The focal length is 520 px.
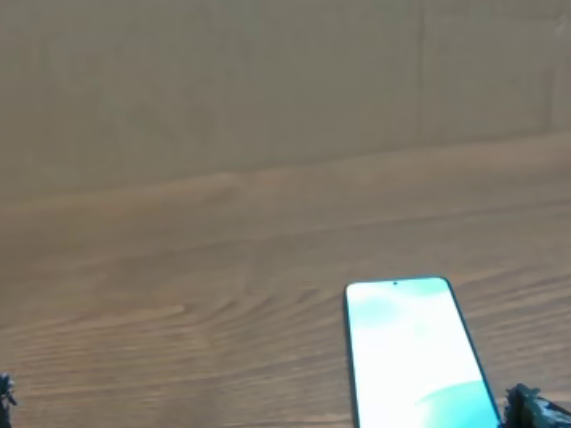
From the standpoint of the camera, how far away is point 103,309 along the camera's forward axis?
40.7 cm

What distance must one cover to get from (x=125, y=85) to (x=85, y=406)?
1.168 feet

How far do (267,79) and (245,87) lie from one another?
0.026 meters

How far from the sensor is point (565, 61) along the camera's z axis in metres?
0.579

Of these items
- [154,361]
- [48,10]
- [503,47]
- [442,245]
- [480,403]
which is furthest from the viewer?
[503,47]

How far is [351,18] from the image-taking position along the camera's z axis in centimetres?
54.5

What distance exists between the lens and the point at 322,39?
0.552m

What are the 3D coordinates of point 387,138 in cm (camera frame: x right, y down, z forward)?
(11.6, -8.6, 60.5)

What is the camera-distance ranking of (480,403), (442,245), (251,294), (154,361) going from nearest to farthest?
1. (480,403)
2. (154,361)
3. (251,294)
4. (442,245)

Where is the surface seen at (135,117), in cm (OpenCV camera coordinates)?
(-16.7, -10.7, 57.3)

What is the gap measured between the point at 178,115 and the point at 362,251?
0.269 m

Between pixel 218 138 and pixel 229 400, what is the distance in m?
0.345

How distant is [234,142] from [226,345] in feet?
0.965

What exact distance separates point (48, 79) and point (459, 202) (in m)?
0.439

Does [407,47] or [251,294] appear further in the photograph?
[407,47]

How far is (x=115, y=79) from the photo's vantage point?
0.553 metres

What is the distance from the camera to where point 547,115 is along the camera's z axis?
60.5 cm

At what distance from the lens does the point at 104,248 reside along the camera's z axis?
492 mm

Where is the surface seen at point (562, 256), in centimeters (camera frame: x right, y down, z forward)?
(21.0, 3.3, 40.3)

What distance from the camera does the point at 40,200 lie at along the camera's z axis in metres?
0.609

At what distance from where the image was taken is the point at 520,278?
0.385m

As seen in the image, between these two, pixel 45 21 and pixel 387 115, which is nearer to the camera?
pixel 45 21

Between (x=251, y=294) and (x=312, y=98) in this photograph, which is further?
(x=312, y=98)
